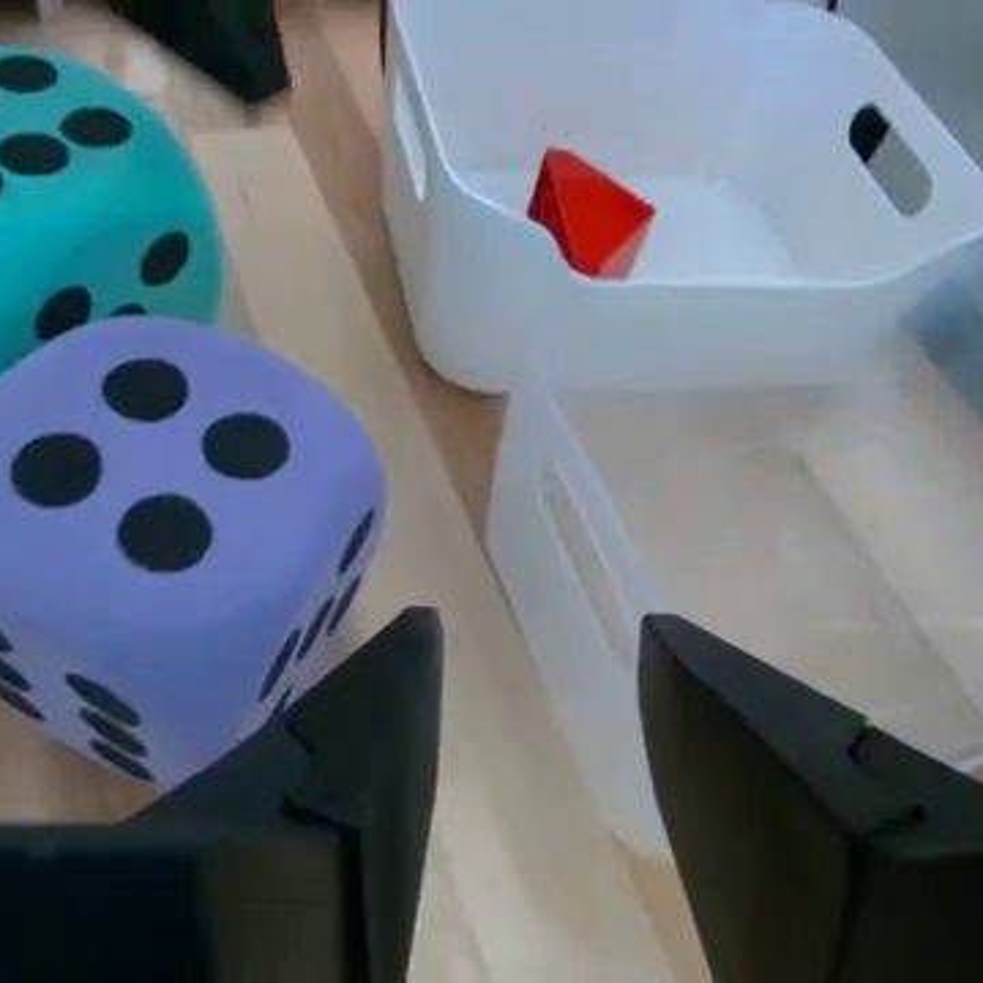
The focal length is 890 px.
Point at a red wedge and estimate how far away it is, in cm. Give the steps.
Pixel: (588, 211)
Endpoints: (532, 190), (640, 244)
Span in the image = √((640 − 532)² + (244 − 190)²) = 121 px
Real span ≈ 4.7 cm
Depth = focal length × real span ÷ span in the image = 890 × 4.7 ÷ 121 = 34.6 cm
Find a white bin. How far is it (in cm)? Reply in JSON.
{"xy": [681, 301], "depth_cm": 27.9}
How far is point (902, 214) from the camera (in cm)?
34.6
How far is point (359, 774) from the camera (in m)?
0.07
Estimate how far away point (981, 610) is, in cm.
30.0
